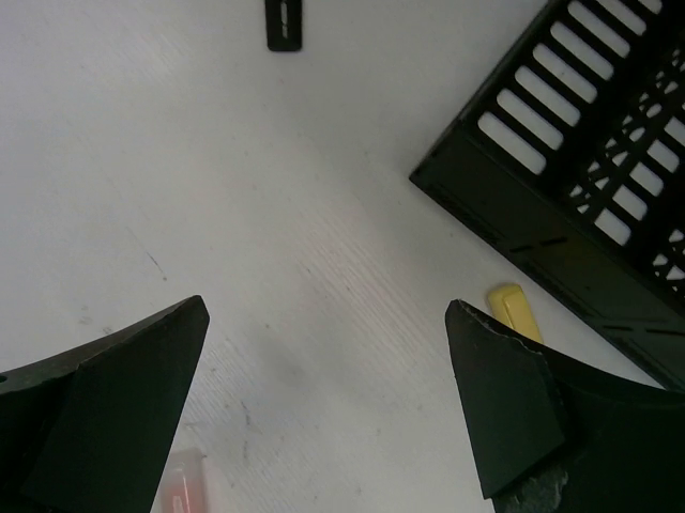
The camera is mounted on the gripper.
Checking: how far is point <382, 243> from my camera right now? 286 mm
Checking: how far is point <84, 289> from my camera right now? 264 mm
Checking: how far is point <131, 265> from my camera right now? 268 mm
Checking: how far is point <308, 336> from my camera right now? 276 mm
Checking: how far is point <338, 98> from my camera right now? 292 mm
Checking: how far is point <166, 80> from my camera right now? 281 mm
